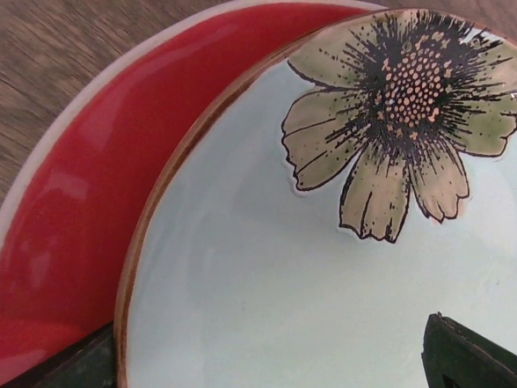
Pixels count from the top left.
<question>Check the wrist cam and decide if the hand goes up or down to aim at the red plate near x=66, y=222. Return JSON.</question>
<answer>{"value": "up"}</answer>
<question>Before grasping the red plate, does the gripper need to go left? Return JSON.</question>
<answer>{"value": true}</answer>
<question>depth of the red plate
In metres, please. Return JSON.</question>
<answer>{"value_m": 0.080}</answer>
